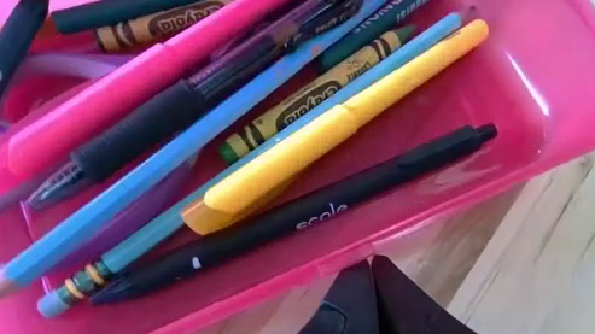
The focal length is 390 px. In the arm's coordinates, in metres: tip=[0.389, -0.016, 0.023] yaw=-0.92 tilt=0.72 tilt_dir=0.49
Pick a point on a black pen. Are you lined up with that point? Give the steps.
Black pen: pixel (315, 212)
Where the gripper would land if lowered vertically: (361, 290)
Error right in the picture ≈ -0.017 m
Error up in the picture ≈ 0.022 m
Picture right, in the arm's axes = (cos(yaw), sin(yaw)) = (cos(-0.92), sin(-0.92)) = (0.606, -0.796)
Picture up, in the arm's axes = (-sin(yaw), cos(yaw)) = (0.796, 0.606)
Move = error right × picture right + error up × picture up = -0.017 × (0.606, -0.796) + 0.022 × (0.796, 0.606) = (0.007, 0.027) m
Goal = tip + move = (0.389, -0.016) + (0.007, 0.027) = (0.396, 0.011) m
Length of the move = √(0.007² + 0.027²) = 0.028 m
Lined up (within 0.02 m)? 0.028 ≥ 0.02, so no
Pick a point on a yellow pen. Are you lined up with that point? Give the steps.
Yellow pen: pixel (338, 115)
Where the gripper would land if lowered vertically: (361, 290)
Error right in the picture ≈ -0.012 m
Error up in the picture ≈ 0.048 m
Picture right, in the arm's axes = (cos(yaw), sin(yaw)) = (cos(-0.92), sin(-0.92)) = (0.606, -0.796)
Picture up, in the arm's axes = (-sin(yaw), cos(yaw)) = (0.796, 0.606)
Move = error right × picture right + error up × picture up = -0.012 × (0.606, -0.796) + 0.048 × (0.796, 0.606) = (0.031, 0.039) m
Goal = tip + move = (0.389, -0.016) + (0.031, 0.039) = (0.420, 0.023) m
Length of the move = √(0.031² + 0.039²) = 0.050 m
Lined up (within 0.02 m)? 0.050 ≥ 0.02, so no
